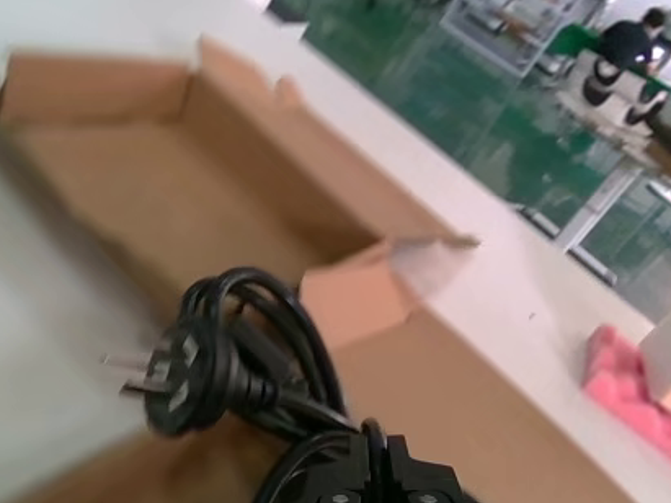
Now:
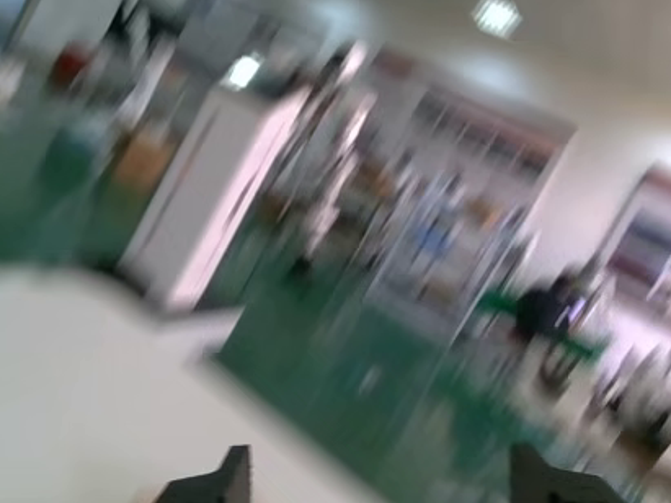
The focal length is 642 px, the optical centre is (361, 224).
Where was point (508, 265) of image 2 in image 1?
[589, 7]
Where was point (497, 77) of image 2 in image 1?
out of view
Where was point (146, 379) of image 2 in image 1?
[216, 7]
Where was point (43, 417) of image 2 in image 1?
[136, 7]
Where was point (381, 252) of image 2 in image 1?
out of view
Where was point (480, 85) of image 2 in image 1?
out of view
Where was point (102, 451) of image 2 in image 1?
[182, 36]
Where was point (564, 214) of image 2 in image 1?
out of view
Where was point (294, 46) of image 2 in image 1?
out of view
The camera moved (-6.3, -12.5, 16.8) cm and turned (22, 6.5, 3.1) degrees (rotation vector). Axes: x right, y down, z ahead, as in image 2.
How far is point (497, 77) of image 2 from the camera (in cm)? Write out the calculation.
Match in image 1: out of view, so can't triangulate
Depth by eye ≈ 667.9 cm
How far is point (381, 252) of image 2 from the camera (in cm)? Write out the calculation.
Match in image 1: out of view, so can't triangulate
Depth by eye ≈ 664.0 cm
